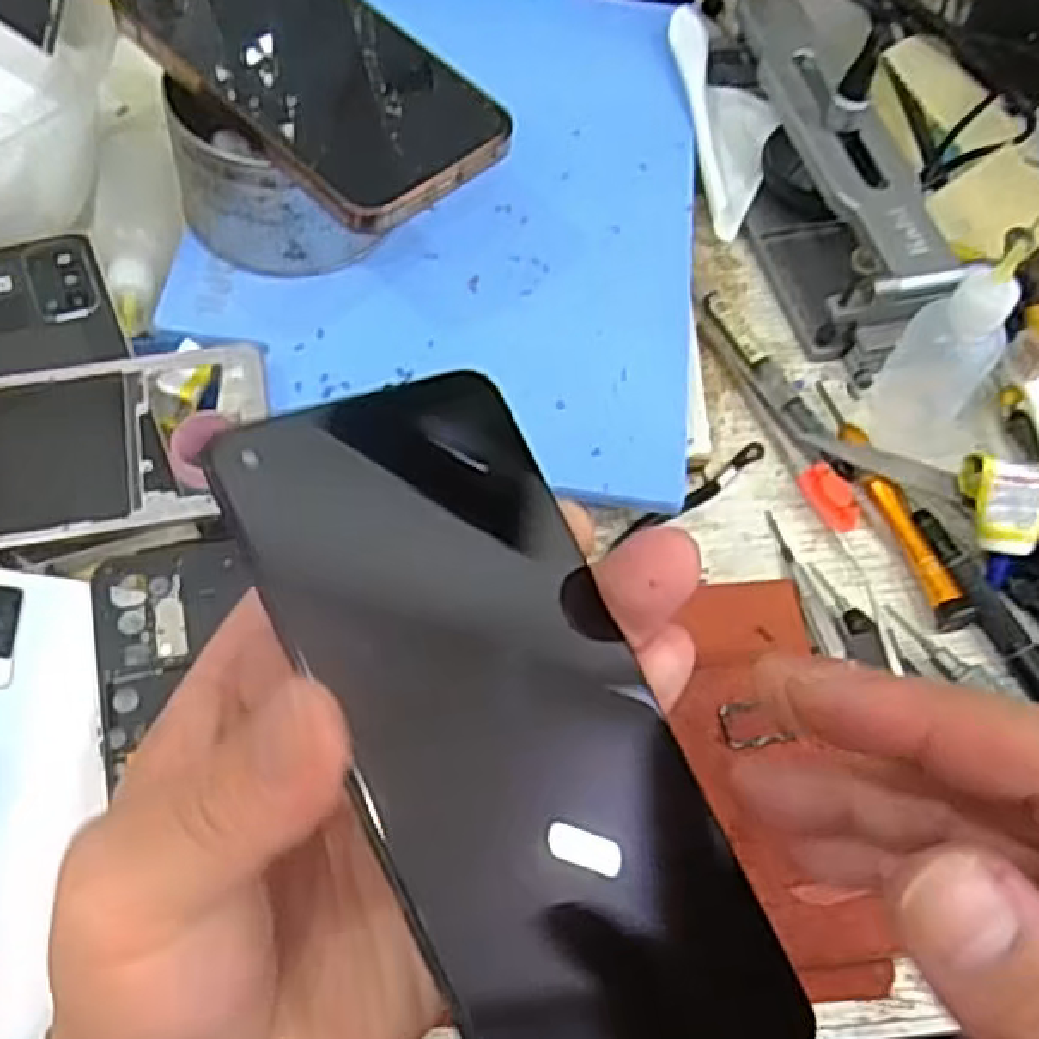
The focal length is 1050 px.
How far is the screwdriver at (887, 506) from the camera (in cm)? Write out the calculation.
Opposite edges: (821, 382), (958, 629)
Actual size parallel to the image plane ≈ 11.4 cm
Size in pixels = √((958 − 821)² + (629 − 382)²) = 282 px
Depth = focal length × actual size / size in pixels = 1050 × 11.4 / 282 = 42.4 cm
